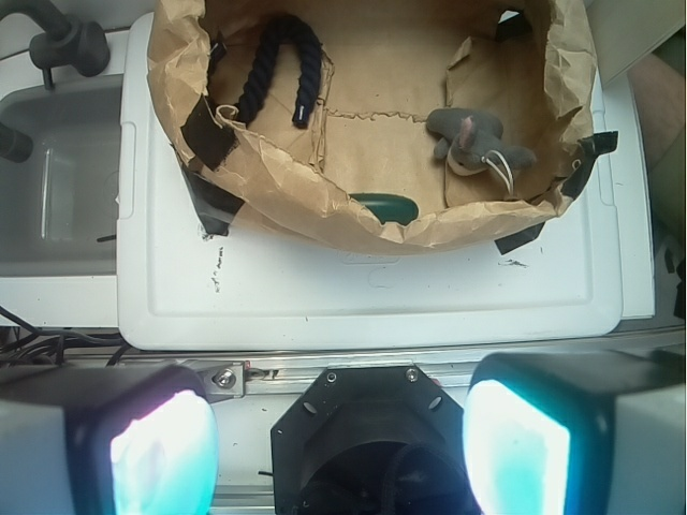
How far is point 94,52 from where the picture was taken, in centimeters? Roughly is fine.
It's about 28 cm away.
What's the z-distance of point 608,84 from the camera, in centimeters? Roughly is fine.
The depth is 28 cm.
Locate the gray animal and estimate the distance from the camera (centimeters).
474,141, 24 cm
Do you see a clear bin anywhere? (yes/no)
no
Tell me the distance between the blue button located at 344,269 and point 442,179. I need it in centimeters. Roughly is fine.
I don't see the blue button anywhere in the frame.
